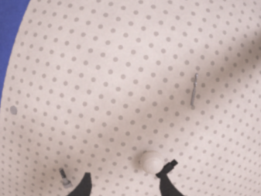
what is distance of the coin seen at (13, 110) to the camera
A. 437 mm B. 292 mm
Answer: B
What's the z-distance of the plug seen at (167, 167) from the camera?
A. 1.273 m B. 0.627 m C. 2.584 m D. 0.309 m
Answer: D
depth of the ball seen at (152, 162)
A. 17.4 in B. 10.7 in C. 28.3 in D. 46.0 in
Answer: B
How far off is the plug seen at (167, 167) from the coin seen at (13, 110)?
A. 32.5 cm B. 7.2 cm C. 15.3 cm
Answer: A
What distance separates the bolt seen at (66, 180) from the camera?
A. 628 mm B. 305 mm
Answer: B
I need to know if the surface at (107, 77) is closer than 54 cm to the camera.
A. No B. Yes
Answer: B
